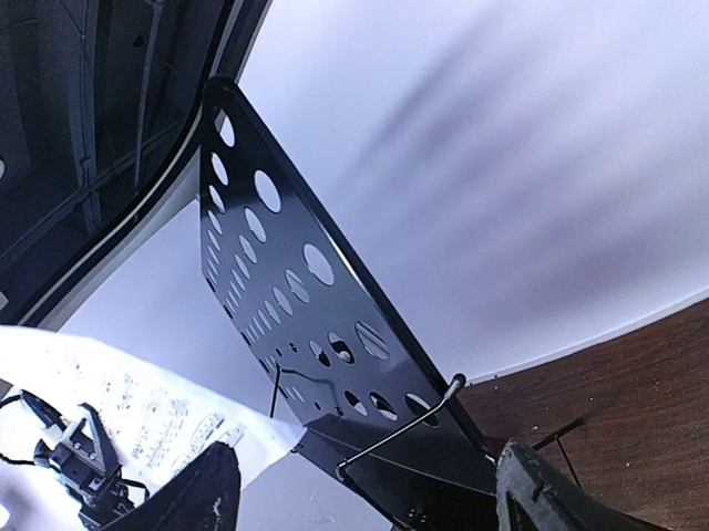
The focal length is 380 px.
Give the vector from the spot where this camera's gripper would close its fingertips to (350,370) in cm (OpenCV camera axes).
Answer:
(-0.7, 0.8, 12.3)

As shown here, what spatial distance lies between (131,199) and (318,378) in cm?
374.0

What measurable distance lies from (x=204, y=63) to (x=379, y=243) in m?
2.354

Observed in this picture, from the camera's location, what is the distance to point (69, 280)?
2.633 metres

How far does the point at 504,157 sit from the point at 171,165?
3.146 m

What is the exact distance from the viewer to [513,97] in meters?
0.504

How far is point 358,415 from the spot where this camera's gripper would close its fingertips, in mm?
165

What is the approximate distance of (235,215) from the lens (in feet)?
0.770

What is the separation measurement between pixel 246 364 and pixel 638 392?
2.777 feet

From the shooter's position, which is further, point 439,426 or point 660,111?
point 660,111

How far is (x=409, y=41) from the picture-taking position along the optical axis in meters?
0.514

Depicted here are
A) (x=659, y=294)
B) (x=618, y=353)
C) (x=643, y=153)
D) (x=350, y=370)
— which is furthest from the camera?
(x=618, y=353)

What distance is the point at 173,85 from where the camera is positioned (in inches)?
108.09

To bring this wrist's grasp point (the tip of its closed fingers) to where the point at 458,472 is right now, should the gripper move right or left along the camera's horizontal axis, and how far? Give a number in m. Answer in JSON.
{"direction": "right", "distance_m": 0.052}

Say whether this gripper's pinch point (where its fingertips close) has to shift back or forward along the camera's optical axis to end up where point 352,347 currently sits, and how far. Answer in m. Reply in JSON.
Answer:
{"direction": "forward", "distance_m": 0.103}

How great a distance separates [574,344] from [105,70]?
122.98 inches

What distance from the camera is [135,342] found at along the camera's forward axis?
2.483 ft

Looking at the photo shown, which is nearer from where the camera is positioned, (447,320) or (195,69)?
(447,320)

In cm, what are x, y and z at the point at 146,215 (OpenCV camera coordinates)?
(-198.0, -44.5, 309.5)

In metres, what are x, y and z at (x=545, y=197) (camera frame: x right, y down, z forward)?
(0.318, -0.112, 0.585)

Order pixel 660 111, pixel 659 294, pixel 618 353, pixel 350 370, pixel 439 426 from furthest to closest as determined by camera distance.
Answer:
1. pixel 618 353
2. pixel 659 294
3. pixel 660 111
4. pixel 350 370
5. pixel 439 426

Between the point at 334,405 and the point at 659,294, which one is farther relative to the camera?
the point at 659,294

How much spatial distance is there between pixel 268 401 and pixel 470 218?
618 mm

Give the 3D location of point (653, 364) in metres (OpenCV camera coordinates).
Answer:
(0.536, 0.186, 0.525)

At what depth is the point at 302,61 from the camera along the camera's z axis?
624mm

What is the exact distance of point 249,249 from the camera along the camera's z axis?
0.812 feet

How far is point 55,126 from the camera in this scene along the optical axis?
2038 mm
